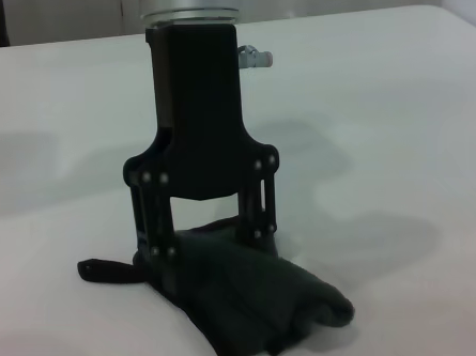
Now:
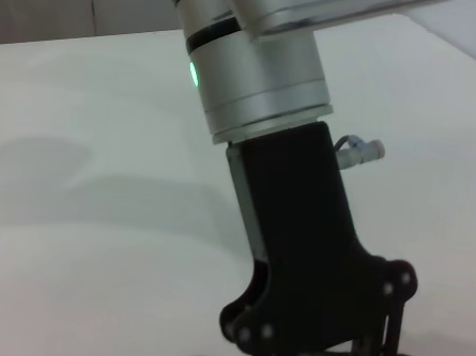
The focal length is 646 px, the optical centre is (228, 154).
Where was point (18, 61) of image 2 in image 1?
[47, 60]
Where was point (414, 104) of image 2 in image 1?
[455, 98]
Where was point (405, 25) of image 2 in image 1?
[443, 17]
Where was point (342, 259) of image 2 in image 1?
moved
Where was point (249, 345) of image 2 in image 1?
moved
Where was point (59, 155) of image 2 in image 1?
[88, 154]
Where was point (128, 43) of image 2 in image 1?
hidden
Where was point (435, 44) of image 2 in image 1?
[475, 36]
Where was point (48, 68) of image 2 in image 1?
[77, 67]
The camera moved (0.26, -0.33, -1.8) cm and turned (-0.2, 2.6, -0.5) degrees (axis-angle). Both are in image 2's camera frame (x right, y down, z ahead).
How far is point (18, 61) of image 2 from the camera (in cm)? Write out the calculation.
In image 1: (47, 60)
Lens distortion: small
Without the rotation = (47, 60) rotated by (0.2, -2.6, 0.5) degrees = (16, 55)
Parallax in y = 55 - 61 = -6 px, too small to triangulate
Depth by eye ≈ 68.1 cm
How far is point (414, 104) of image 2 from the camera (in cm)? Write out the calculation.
In image 1: (455, 98)
Lens distortion: small
Without the rotation = (455, 98) rotated by (0.2, -2.6, 0.5) degrees = (423, 98)
Parallax in x = 423 - 414 = 9 px, too small to triangulate
Depth by eye ≈ 62.6 cm
